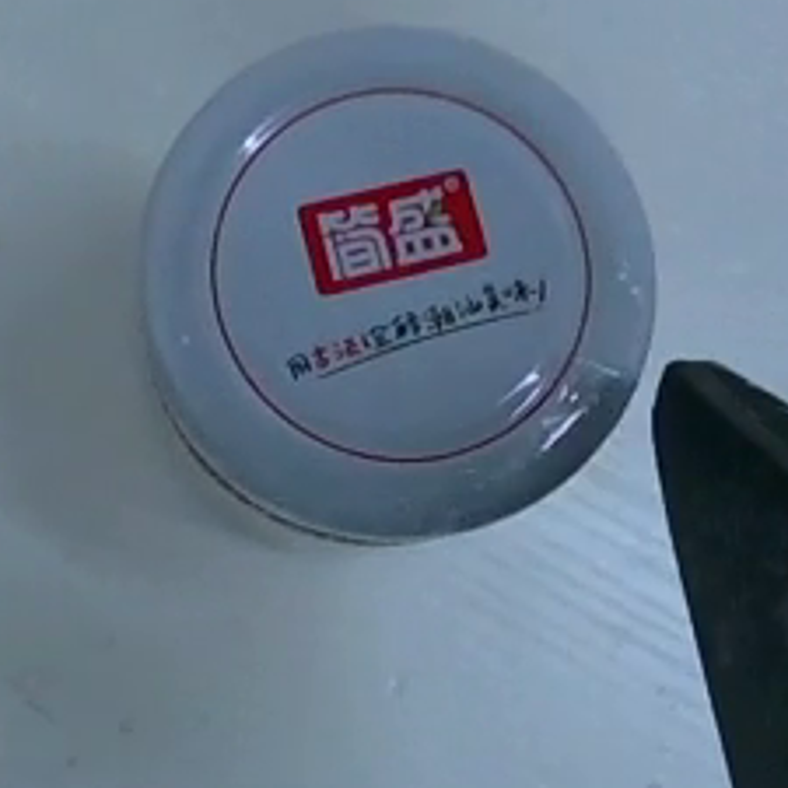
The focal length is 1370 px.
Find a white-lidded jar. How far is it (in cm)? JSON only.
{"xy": [394, 239], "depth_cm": 16.0}
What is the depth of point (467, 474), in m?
0.156
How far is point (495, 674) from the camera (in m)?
0.242
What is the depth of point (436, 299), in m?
0.159
